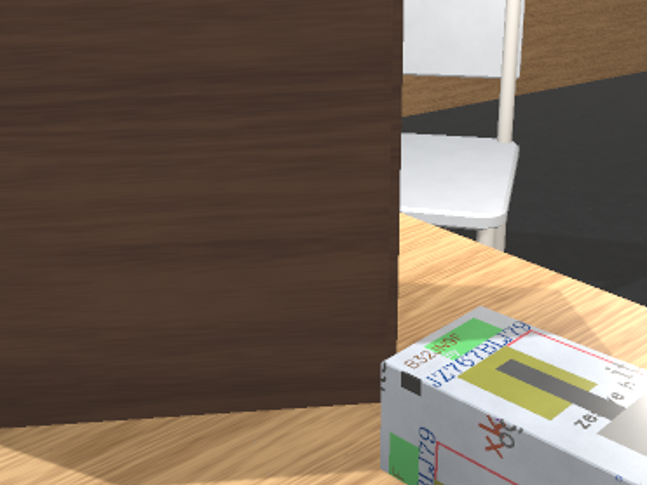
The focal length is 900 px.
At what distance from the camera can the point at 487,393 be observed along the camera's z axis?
450mm

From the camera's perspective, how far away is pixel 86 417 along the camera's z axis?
1.781 ft

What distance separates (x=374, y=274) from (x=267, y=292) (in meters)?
0.063

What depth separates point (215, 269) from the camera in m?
0.514

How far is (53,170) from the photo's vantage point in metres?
0.478

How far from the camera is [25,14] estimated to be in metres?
0.443

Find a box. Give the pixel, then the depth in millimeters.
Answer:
[581, 461], 405 millimeters

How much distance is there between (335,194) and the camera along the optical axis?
1.656 feet

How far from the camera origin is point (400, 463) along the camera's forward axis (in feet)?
1.613

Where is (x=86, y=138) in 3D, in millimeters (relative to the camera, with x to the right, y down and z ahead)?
(-128, -56, 473)

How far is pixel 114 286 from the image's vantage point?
51.0 cm

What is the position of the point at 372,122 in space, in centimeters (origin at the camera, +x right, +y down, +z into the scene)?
(2.6, -6.5, 49.1)
